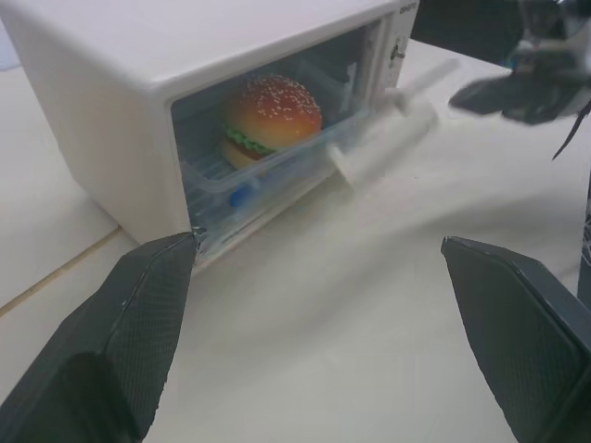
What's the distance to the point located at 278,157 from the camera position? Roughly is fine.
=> 28 cm.
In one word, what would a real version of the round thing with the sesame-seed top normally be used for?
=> Eating
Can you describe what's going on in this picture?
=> A white box-shaped appliance that looks like a toy microwave sits on a pale surface, with a sesame-topped burger inside it. Two dark gripper fingers reach in from the bottom corners. On the right there is a blurry white piece and a blurry dark shape that may be another gripper.
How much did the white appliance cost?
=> The photo doesn't show its price, so I can't tell.
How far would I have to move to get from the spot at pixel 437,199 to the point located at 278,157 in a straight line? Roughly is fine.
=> 20 cm.
